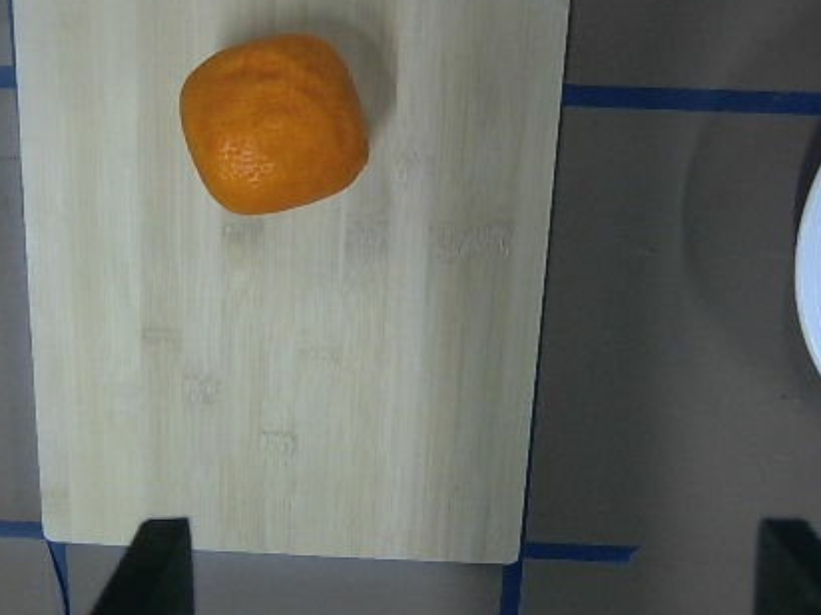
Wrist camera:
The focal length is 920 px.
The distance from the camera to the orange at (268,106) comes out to 34.8 centimeters.
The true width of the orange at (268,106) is 6.9 centimeters.
